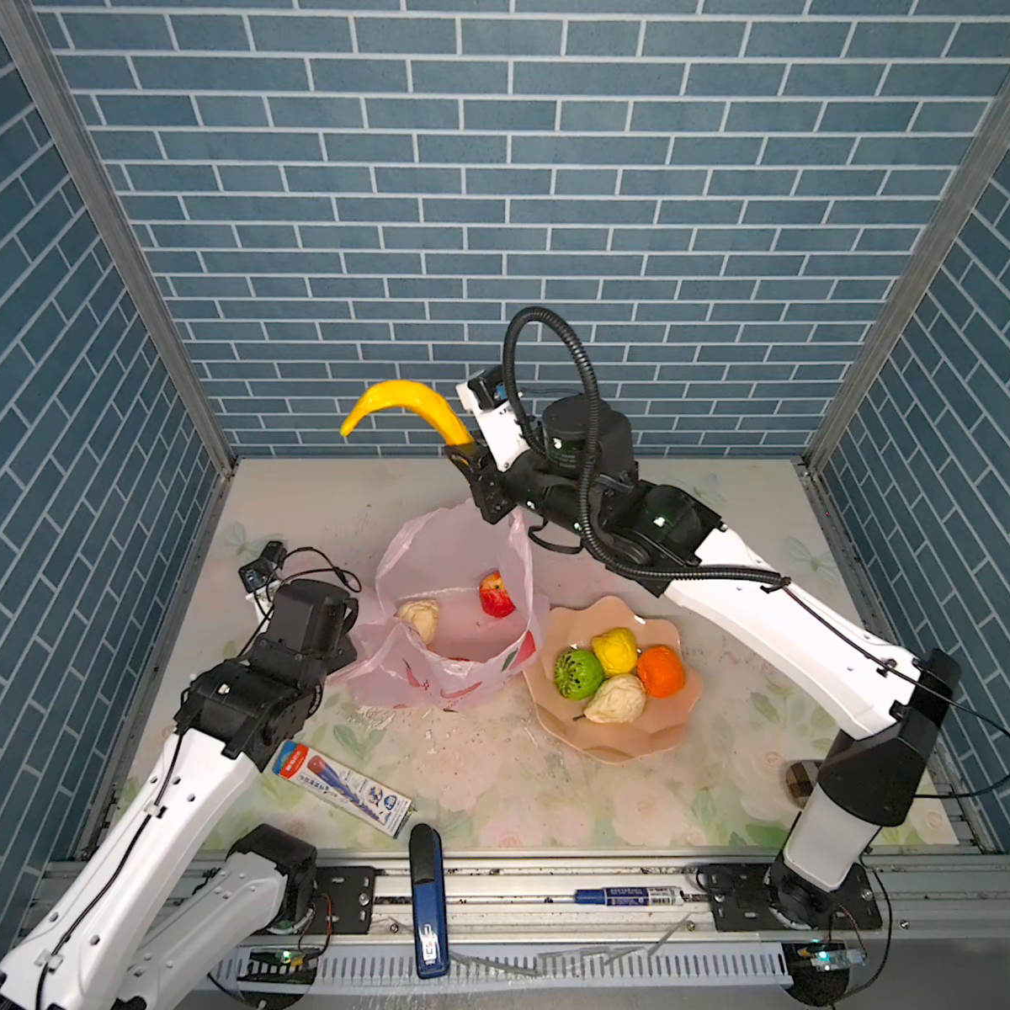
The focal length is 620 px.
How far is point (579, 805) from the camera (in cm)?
82.7
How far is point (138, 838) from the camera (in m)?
0.434
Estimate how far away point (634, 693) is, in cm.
86.0
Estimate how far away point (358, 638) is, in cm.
77.9
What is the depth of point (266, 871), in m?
0.628
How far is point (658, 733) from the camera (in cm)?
86.2
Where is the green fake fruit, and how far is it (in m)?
(579, 675), 0.869 m
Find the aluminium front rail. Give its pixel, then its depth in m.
(619, 898), 0.744 m
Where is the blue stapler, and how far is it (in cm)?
(429, 911), 71.3 cm
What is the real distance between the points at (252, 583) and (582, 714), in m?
0.496
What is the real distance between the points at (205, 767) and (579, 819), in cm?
52.4
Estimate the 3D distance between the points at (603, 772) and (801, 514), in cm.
64.2
